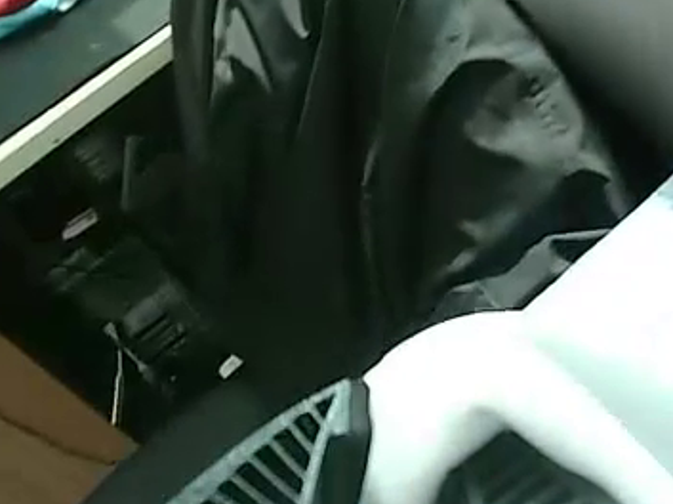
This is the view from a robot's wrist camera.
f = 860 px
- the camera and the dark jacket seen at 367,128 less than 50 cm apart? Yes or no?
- no
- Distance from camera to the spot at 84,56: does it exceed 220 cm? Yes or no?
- no
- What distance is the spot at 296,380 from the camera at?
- About 83.9 cm from the camera.
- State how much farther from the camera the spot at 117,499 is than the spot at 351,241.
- The spot at 117,499 sits 39.5 cm further back.
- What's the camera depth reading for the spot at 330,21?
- It's roughly 59.2 cm from the lens.
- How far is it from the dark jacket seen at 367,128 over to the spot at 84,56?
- About 53.2 cm, straight-line.
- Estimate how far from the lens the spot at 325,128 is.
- I'd estimate 62.3 cm.
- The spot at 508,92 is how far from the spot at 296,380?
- It's about 39.5 cm.
